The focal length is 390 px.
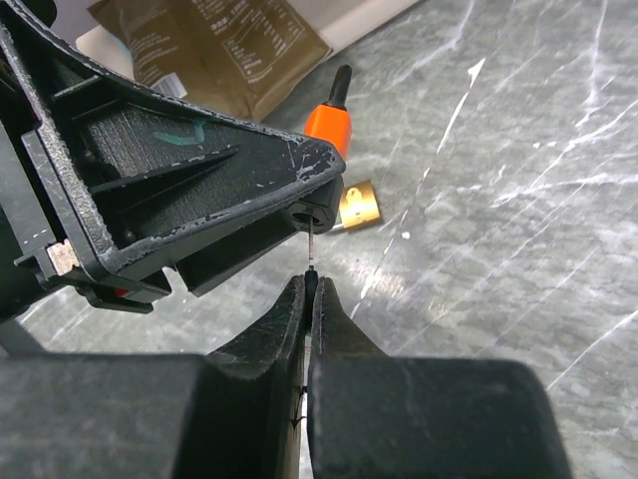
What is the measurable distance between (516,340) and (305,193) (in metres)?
0.201

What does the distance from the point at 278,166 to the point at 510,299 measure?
0.683ft

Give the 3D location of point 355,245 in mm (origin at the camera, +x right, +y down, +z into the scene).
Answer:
(24, 7, 322)

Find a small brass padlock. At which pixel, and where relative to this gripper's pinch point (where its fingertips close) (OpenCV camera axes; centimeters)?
[359,204], offset (3.2, -4.6, 17.2)

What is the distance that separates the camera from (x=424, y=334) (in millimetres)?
281

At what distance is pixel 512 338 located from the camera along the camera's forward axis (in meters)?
0.262

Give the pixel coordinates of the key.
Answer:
[310, 244]

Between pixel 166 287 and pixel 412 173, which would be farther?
pixel 412 173

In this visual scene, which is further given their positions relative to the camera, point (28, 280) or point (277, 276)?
point (277, 276)

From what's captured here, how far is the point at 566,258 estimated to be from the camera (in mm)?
267

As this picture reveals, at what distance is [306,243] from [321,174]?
8.02 inches

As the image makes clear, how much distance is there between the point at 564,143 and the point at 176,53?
0.361m

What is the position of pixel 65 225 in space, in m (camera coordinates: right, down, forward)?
(-0.072, -0.003, 0.107)

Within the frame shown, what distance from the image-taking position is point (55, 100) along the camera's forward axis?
12.2 centimetres

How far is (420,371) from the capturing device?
0.108 ft

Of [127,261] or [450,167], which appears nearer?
[127,261]

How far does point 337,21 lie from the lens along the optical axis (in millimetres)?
378

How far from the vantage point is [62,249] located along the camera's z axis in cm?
10.9

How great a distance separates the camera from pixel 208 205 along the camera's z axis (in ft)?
0.425
